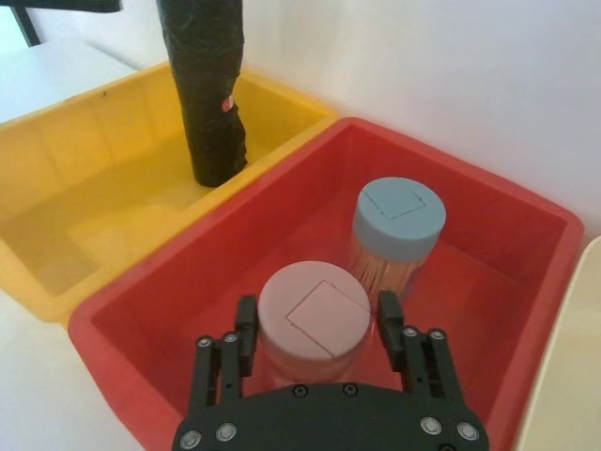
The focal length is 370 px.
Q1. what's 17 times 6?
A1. 102

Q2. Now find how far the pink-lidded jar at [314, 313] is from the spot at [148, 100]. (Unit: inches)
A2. 10.9 inches.

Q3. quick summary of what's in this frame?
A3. A black gripper is at a pink-lidded container in a red bin, with a blue-lidded container behind it and a yellow bin alongside holding the end of a black-wrapped object.

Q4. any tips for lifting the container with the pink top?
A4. Grip it evenly from both sides with light force and lift it straight up, keeping it upright.

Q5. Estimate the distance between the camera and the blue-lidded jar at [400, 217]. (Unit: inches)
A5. 8.0 inches.

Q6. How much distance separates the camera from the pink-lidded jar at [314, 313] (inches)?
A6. 6.3 inches.

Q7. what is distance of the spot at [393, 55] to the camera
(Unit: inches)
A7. 10.4 inches.

